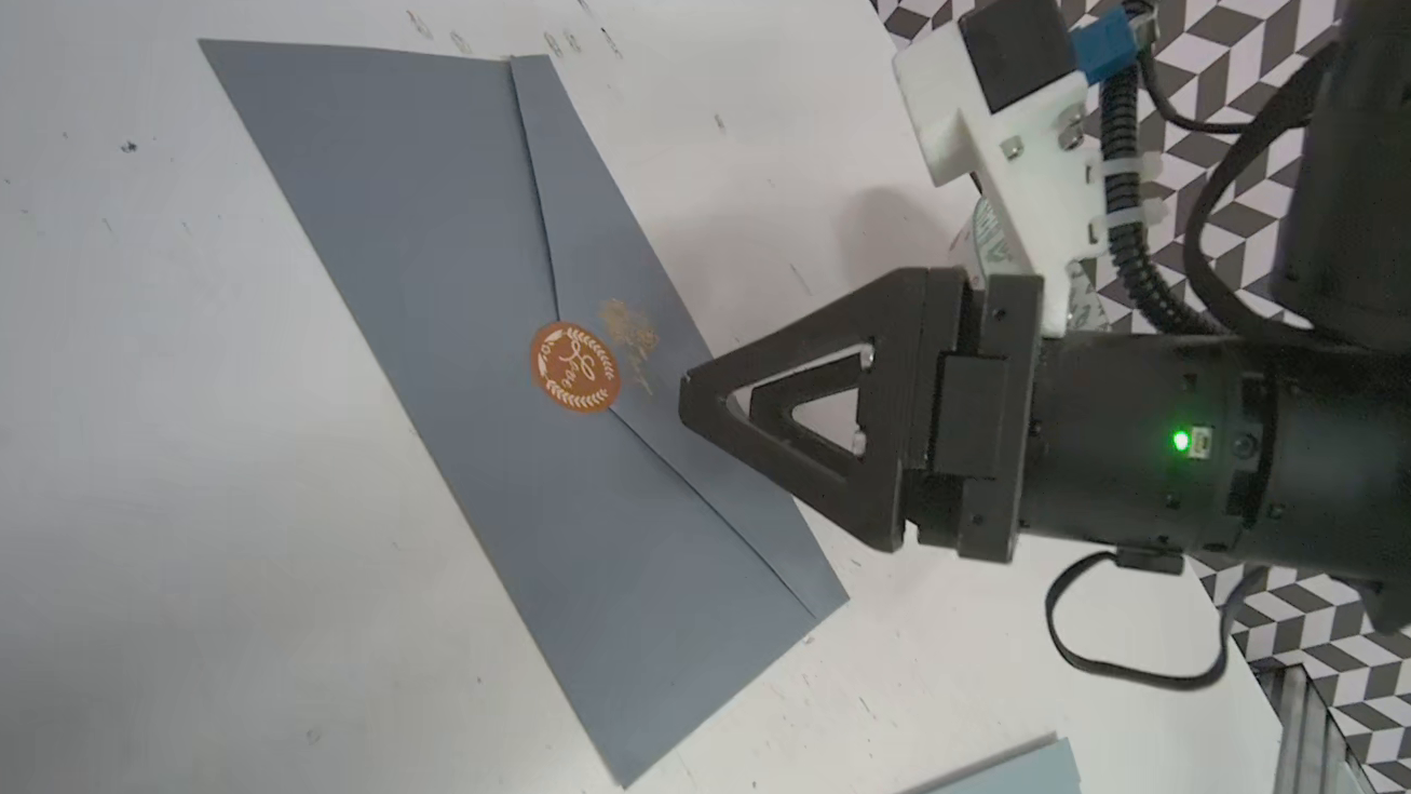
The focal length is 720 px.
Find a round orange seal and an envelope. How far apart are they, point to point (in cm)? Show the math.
Round orange seal: at (577, 377), depth ≈ 23.9 cm
Envelope: at (462, 211), depth ≈ 23.4 cm
Offset in the image plane ≈ 6.2 cm
Depth offset = 23.9 − 23.4 = 0.5 cm
Straight-line distance = √(offset in the image plane² + depth offset²) = √(6.2² + 0.5²) = 6.2 cm
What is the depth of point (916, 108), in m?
0.206
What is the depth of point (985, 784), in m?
0.291
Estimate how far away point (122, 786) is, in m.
0.142
